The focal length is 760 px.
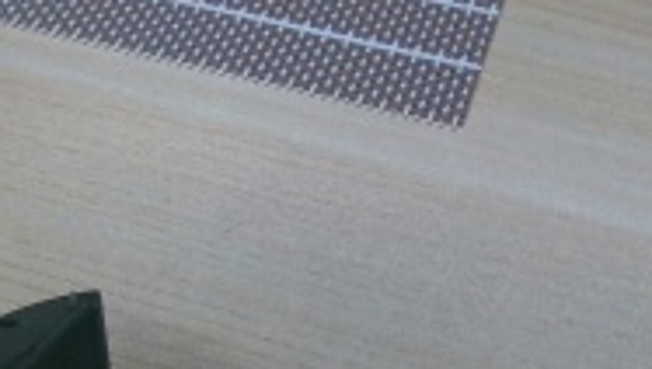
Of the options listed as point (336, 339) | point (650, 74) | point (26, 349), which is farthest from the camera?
point (650, 74)

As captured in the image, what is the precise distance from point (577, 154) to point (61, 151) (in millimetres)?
81

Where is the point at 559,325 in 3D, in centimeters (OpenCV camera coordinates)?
(3.2, 2.0, 10.1)

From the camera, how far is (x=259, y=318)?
0.347 feet

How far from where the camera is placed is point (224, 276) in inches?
4.33

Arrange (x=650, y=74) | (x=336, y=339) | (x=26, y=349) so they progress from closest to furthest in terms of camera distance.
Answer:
(x=26, y=349) → (x=336, y=339) → (x=650, y=74)

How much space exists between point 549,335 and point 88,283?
66mm

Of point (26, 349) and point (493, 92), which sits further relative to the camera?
point (493, 92)

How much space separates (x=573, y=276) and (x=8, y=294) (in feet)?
0.265

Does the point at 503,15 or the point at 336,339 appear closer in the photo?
the point at 336,339

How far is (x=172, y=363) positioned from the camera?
103mm

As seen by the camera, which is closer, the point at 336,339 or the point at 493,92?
the point at 336,339

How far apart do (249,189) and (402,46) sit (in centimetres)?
3.7

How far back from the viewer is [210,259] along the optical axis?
112mm

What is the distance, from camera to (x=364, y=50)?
0.429 feet

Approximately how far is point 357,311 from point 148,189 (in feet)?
0.125

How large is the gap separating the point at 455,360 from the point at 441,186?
28mm

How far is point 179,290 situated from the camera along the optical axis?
10.9 centimetres

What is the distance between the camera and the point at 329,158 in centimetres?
12.0

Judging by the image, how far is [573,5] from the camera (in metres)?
0.133

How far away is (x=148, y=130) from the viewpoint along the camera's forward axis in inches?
4.92

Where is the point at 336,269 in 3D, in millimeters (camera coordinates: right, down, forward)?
(2, 12, 109)

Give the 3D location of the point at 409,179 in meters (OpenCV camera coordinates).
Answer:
(0.013, -0.001, 0.116)
